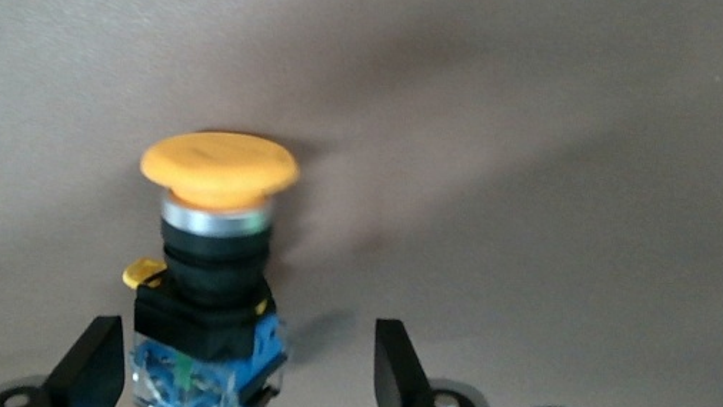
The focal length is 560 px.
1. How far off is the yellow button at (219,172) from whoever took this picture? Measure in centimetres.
Maybe 14.1cm.
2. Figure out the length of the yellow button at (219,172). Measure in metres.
Estimated 0.042m.
